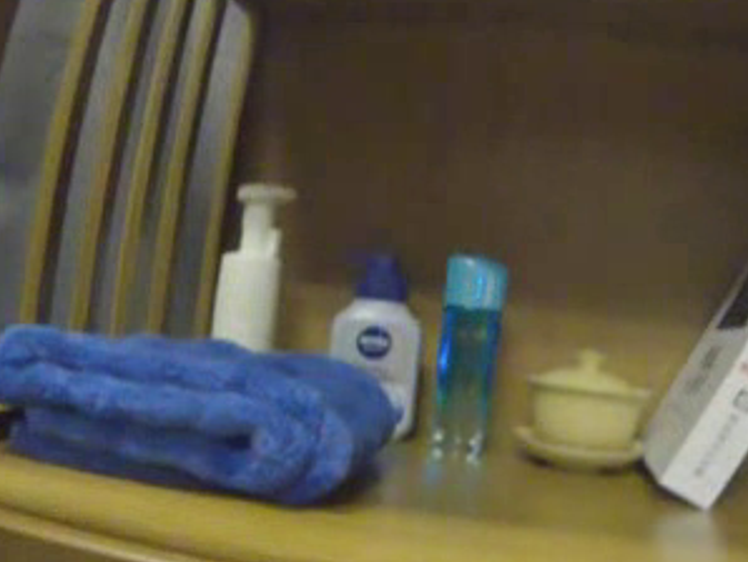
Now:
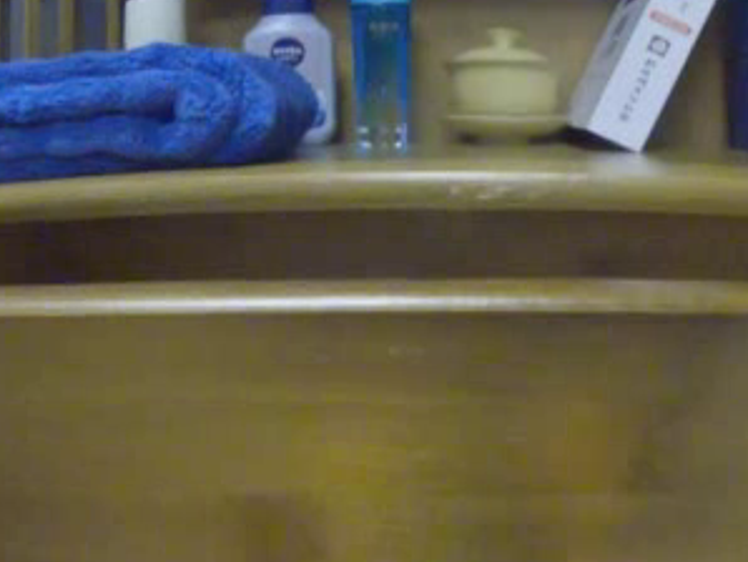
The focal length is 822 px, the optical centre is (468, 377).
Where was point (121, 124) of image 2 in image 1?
[196, 444]
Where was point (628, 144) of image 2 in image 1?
[699, 502]
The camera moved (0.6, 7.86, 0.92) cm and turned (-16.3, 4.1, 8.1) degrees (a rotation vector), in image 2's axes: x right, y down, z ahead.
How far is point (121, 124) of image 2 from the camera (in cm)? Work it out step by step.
Same point in image 1: (196, 444)
Lens distortion: too large to triangulate
Depth by eye ~ 30.4 cm
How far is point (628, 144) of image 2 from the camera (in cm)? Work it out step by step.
Same point in image 1: (699, 502)
Lens distortion: too large to triangulate
Depth by eye ~ 42.7 cm
